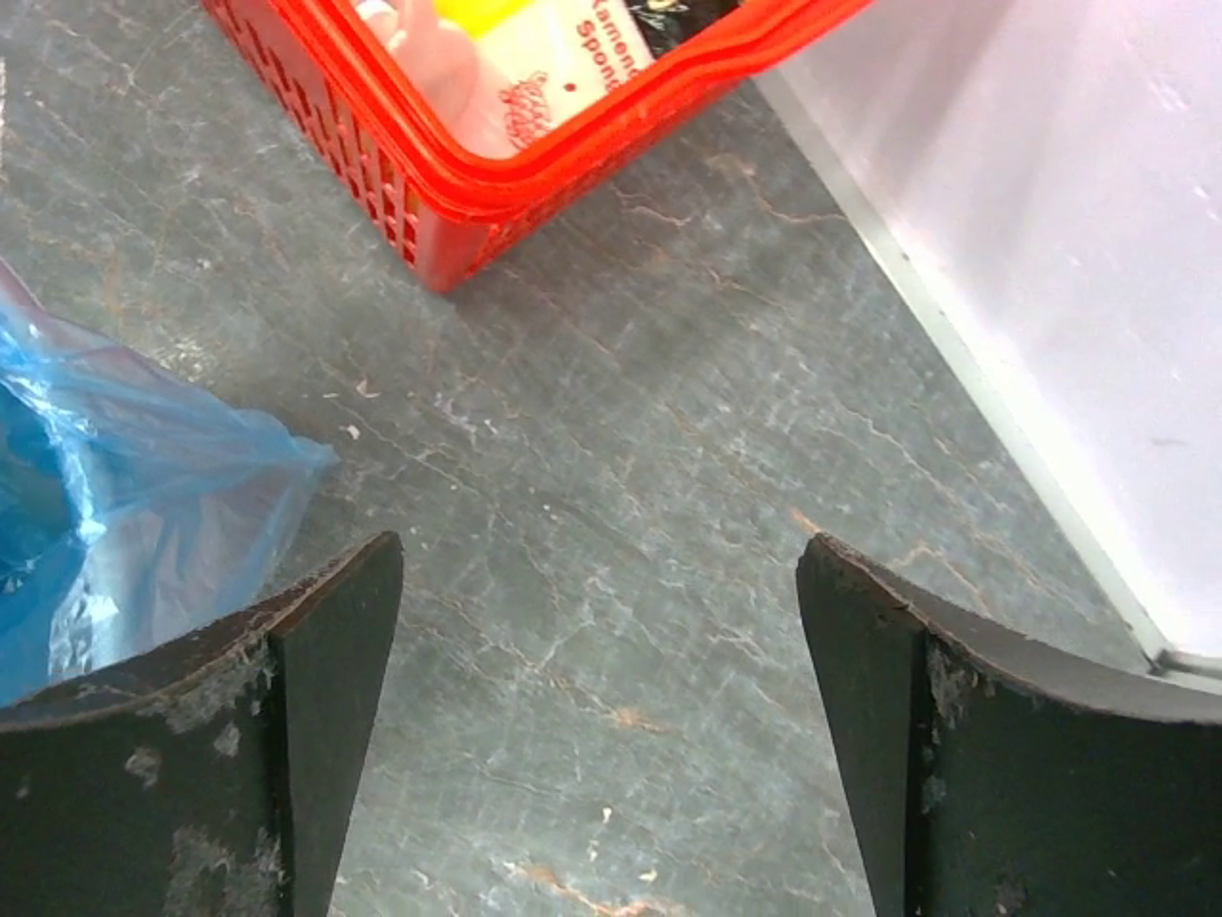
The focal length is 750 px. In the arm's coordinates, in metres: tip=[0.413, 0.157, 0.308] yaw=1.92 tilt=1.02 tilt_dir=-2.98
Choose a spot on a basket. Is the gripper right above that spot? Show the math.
Basket: pixel (451, 209)
Going straight down, the gripper lands at: (452, 545)
Error right in the picture ≈ -0.024 m
Error up in the picture ≈ 0.093 m
Picture right, in the arm's axes = (cos(yaw), sin(yaw)) = (cos(1.92), sin(1.92)) = (-0.342, 0.940)
Picture up, in the arm's axes = (-sin(yaw), cos(yaw)) = (-0.940, -0.342)
Move = error right × picture right + error up × picture up = -0.024 × (-0.342, 0.940) + 0.093 × (-0.940, -0.342) = (-0.079, -0.054) m
Target = tip + move = (0.413, 0.157) + (-0.079, -0.054) = (0.334, 0.103) m
Distance to move = √((-0.079)² + (-0.054)²) = 0.096 m
Lined up (within 0.02 m)? 0.096 ≥ 0.02, so no
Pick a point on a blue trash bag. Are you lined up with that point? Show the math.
Blue trash bag: pixel (155, 497)
Going straight down, the gripper lands at: (452, 545)
Error right in the picture ≈ -0.085 m
Error up in the picture ≈ 0.012 m
Picture right, in the arm's axes = (cos(yaw), sin(yaw)) = (cos(1.92), sin(1.92)) = (-0.342, 0.940)
Picture up, in the arm's axes = (-sin(yaw), cos(yaw)) = (-0.940, -0.342)
Move = error right × picture right + error up × picture up = -0.085 × (-0.342, 0.940) + 0.012 × (-0.940, -0.342) = (0.018, -0.084) m
Target = tip + move = (0.413, 0.157) + (0.018, -0.084) = (0.431, 0.073) m
Distance to move = √(0.018² + (-0.084)²) = 0.086 m
Lined up (within 0.02 m)? 0.086 ≥ 0.02, so no
